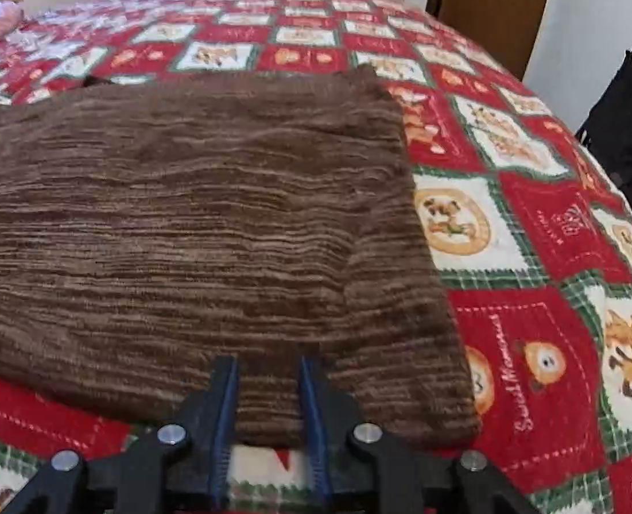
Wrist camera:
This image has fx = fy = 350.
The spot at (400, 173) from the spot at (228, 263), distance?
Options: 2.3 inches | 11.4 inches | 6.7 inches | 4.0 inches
4.0 inches
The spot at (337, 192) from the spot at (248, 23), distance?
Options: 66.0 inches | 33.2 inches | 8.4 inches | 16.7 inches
16.7 inches
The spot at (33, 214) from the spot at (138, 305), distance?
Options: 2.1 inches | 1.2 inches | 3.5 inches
3.5 inches
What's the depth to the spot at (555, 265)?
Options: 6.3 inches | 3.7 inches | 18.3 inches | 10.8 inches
6.3 inches
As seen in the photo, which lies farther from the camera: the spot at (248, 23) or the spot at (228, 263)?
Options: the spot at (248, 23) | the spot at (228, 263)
the spot at (248, 23)
